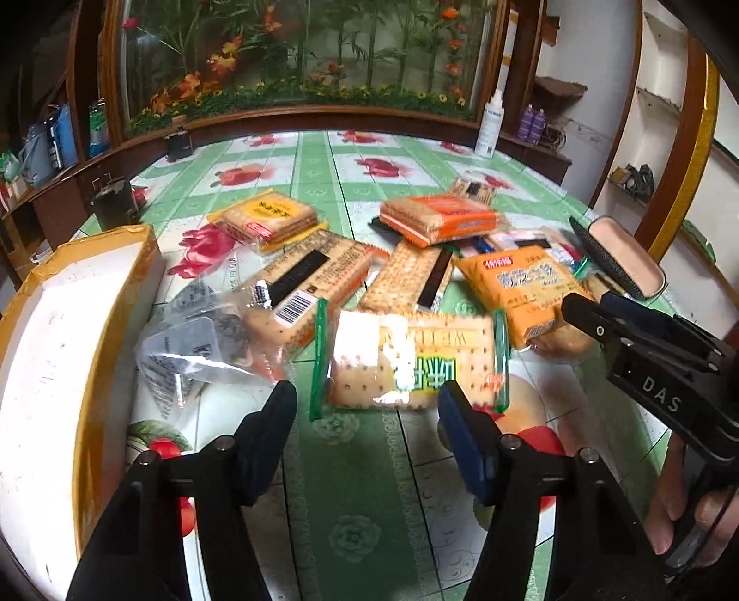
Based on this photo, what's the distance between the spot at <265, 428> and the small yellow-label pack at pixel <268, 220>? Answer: 18.6 centimetres.
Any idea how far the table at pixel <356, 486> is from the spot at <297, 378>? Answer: 6.6 centimetres.
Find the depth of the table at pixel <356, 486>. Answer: 11.3 centimetres.
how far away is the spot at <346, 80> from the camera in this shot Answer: 95.3 centimetres.
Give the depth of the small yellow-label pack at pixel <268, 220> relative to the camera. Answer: 22.0 centimetres.
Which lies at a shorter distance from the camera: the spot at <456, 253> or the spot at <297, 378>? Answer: The spot at <297, 378>.
